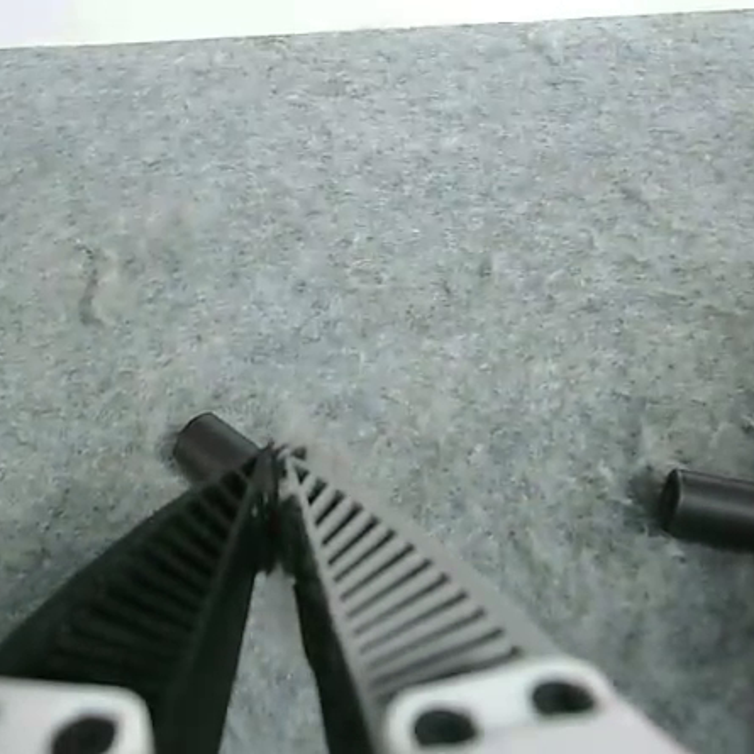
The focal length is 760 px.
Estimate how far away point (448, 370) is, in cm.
24.7
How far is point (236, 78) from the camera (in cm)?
38.4
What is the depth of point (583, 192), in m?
0.308
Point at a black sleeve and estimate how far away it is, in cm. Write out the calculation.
Location: (212, 444)
Opposite edges: (185, 476), (233, 428)
Size in the image = sqrt((233 - 185)^2 + (476 - 428)^2) = 68 px
Actual size ≈ 1.9 cm
Distance = focal length * actual size / size in the image = 760 * 1.9 / 68 = 21.2 cm
